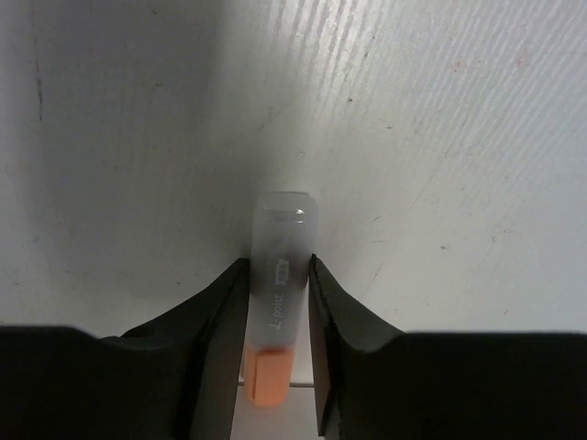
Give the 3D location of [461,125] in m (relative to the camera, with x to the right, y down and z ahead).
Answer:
(0.059, -0.036, 0.126)

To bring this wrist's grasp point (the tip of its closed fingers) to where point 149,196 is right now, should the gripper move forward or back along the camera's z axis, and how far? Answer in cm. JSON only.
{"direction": "back", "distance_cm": 2.2}

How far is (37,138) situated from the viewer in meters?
0.111

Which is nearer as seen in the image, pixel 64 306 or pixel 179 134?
pixel 179 134

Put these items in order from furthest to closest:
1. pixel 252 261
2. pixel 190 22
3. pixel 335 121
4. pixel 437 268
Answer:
pixel 437 268
pixel 252 261
pixel 335 121
pixel 190 22

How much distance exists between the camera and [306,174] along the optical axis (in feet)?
0.427

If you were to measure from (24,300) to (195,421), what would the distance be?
11.8 centimetres

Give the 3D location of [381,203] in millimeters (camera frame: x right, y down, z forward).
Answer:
(34, -9, 141)

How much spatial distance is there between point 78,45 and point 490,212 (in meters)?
0.158

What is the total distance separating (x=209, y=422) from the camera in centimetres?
8.0

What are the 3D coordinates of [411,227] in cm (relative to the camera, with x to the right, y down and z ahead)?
(4.9, 0.1, 15.0)

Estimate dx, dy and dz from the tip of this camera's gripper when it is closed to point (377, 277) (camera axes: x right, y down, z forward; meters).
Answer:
(0.044, 0.007, 0.014)

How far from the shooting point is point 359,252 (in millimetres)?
154

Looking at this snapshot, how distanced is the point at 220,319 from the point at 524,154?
5.01 inches

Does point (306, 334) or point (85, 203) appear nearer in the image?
point (85, 203)

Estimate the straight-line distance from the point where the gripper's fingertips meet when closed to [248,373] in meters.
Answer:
0.060

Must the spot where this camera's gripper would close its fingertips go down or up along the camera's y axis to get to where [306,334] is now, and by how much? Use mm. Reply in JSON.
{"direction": "down", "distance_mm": 39}

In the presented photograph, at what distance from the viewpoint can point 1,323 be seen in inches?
5.95

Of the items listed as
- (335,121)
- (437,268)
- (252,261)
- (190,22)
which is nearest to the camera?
(190,22)

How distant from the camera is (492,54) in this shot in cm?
11.4

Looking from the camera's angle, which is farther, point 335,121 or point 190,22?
point 335,121

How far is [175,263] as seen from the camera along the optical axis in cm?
14.5

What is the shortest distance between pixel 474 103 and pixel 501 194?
0.044m

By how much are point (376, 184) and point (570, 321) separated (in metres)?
0.161

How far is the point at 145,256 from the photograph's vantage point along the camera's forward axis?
141 millimetres

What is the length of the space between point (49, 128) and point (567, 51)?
6.57 inches

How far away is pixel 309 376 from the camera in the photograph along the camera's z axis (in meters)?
0.201
